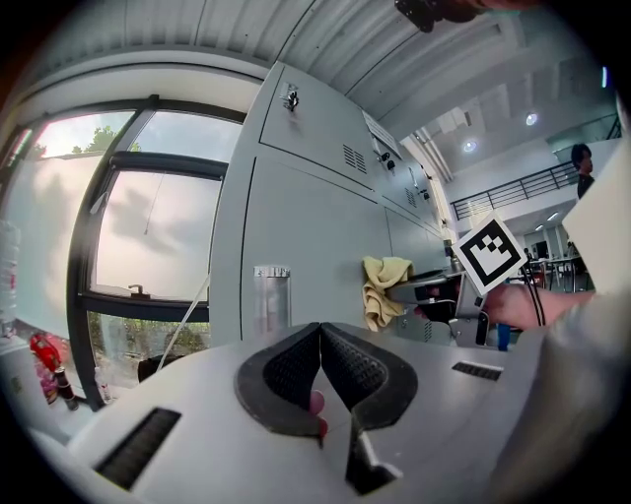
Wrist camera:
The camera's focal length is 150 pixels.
How far would I have to move to get from the point at (255, 335) to the cloth near (383, 288) in a straight line? Answer in millimeters. Digits only.

190

Which has the larger depth value, the point at (436, 284) or the cloth near (383, 288)?

cloth near (383, 288)

the depth at the point at (201, 283)? Answer in millimeters. Digits only.

651

